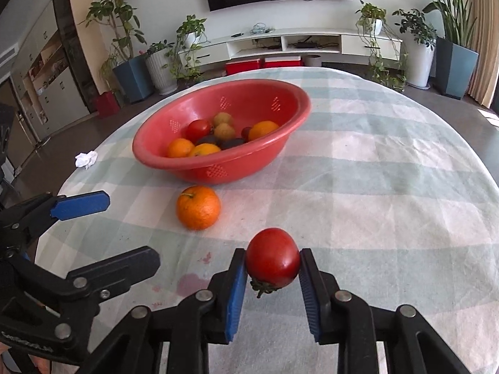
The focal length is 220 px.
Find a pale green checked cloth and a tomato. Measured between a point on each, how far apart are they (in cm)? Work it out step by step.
Pale green checked cloth: pixel (397, 208), depth ≈ 17.0 cm
Tomato: pixel (272, 255), depth ≈ 10.3 cm
Offset across the image ≈ 11.2 cm
Depth offset = 17.0 - 10.3 = 6.7 cm
Total distance = sqrt(offset across the image^2 + depth offset^2) = sqrt(11.2^2 + 6.7^2) = 13.1 cm
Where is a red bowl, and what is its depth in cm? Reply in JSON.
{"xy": [252, 100], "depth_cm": 27.8}
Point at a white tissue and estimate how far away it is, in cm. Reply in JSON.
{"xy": [85, 160], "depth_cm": 28.9}
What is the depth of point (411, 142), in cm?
23.1
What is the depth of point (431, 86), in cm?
174.4
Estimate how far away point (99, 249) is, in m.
0.175
